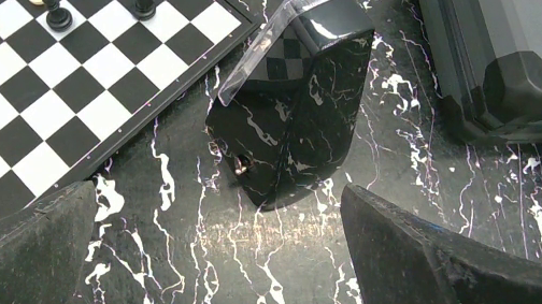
**I need the approach-axis distance from the fingertips to the chessboard near (27, 43).**
approximately 25 cm

**Tell me the sideways offset of the case near (511, 10) relative to the end effector.**
right 24 cm

**Left or right: which way must the jaws travel to line up with the chessboard near (27, 43)?**
left

